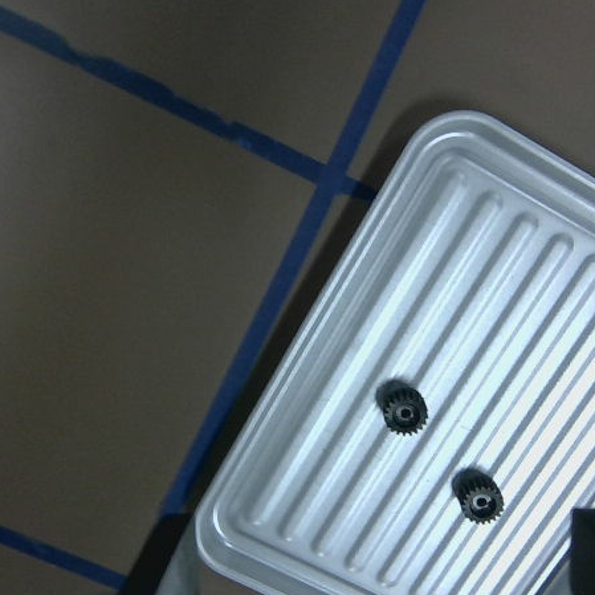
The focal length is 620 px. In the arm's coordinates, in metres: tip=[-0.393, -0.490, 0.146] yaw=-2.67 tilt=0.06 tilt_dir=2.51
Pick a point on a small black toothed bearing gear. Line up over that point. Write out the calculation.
Small black toothed bearing gear: at (403, 406)
Going straight down, the gripper lands at: (350, 372)
Offset right in the image ≈ 0.025 m
Offset up in the image ≈ -0.015 m
Image right, in the arm's axes = (cos(yaw), sin(yaw)) = (cos(-2.67), sin(-2.67)) = (-0.891, -0.454)
Image up, in the arm's axes = (-sin(yaw), cos(yaw)) = (0.454, -0.891)
Move = offset right × image right + offset up × image up = 0.025 × (-0.891, -0.454) + (-0.015) × (0.454, -0.891) = (-0.029, 0.002) m
Target = tip + move = (-0.393, -0.490) + (-0.029, 0.002) = (-0.422, -0.488) m
Distance to move = √((-0.029)² + 0.002²) = 0.029 m
Already lined up (within 0.02 m)? 0.029 ≥ 0.02, so no
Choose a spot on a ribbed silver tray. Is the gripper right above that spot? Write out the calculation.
Ribbed silver tray: at (571, 337)
Going straight down, the gripper lands at: (350, 372)
Offset right in the image ≈ 0.109 m
Offset up in the image ≈ 0.015 m
Image right, in the arm's axes = (cos(yaw), sin(yaw)) = (cos(-2.67), sin(-2.67)) = (-0.891, -0.454)
Image up, in the arm's axes = (-sin(yaw), cos(yaw)) = (0.454, -0.891)
Move = offset right × image right + offset up × image up = 0.109 × (-0.891, -0.454) + 0.015 × (0.454, -0.891) = (-0.090, -0.063) m
Target = tip + move = (-0.393, -0.490) + (-0.090, -0.063) = (-0.483, -0.553) m
Distance to move = √((-0.090)² + (-0.063)²) = 0.110 m
Lined up (within 0.02 m)? 0.110 ≥ 0.02, so no
